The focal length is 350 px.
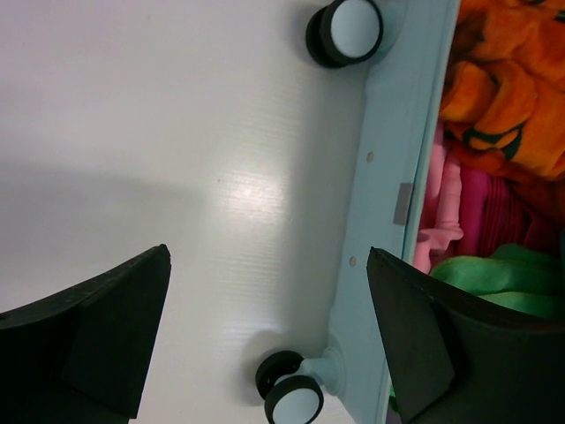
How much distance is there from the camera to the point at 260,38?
0.308m

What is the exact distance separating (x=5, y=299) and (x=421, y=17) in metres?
0.383

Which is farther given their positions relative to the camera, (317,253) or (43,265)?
(317,253)

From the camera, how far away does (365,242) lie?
0.987ft

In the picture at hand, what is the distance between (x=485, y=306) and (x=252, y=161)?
0.258 m

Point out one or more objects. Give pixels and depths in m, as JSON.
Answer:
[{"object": "pink cloth", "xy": [446, 190], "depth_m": 0.321}, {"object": "orange cloth", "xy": [503, 87], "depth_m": 0.254}, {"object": "worktop", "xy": [159, 159], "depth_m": 0.290}]

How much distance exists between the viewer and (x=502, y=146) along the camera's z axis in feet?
0.891

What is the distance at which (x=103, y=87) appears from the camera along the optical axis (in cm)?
27.0

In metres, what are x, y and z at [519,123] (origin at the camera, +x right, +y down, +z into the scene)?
(0.178, -0.068, 0.261)

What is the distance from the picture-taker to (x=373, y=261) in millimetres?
142

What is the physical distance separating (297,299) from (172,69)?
0.789 feet

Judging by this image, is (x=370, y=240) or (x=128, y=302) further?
(x=370, y=240)

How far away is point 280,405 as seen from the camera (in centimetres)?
30.1

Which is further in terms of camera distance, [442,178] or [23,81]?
[442,178]

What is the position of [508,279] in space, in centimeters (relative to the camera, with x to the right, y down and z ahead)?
(18.6, 5.6, 28.5)

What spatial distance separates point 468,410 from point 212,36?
0.310 m

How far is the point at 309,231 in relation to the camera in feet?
1.137

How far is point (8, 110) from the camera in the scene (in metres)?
0.251
